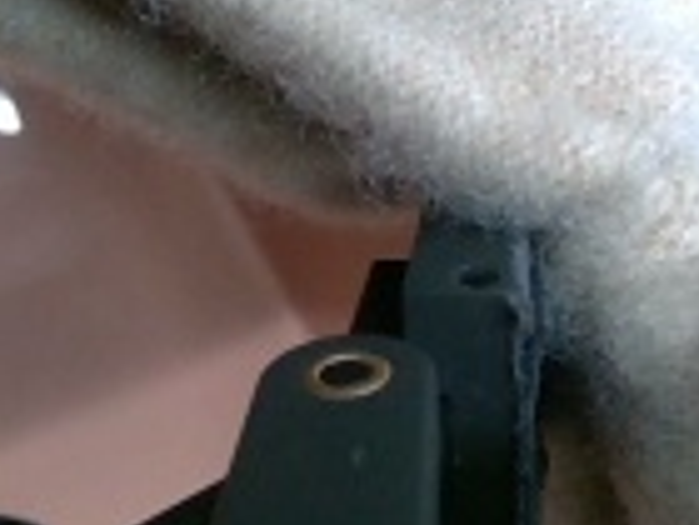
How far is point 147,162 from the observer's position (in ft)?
0.871

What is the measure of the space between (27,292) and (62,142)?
1.39 inches

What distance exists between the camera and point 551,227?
0.084 meters

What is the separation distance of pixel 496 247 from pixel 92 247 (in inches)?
7.26

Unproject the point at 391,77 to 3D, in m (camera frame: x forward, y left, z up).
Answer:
(0.078, -0.003, 0.013)

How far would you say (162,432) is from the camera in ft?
0.820

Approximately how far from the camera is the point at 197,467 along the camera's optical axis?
251 mm

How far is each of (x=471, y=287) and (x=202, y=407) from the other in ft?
0.600

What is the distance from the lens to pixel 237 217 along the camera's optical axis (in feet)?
0.878

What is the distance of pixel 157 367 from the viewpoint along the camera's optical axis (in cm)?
25.4

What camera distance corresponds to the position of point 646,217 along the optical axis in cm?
8.5

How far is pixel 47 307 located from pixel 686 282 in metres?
0.187

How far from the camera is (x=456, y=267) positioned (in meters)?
0.080

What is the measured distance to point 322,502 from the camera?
0.061 meters

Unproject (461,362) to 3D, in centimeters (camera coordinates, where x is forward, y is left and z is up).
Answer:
(7.7, -0.8, -0.7)

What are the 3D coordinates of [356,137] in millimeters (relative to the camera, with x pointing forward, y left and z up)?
(86, -1, 10)
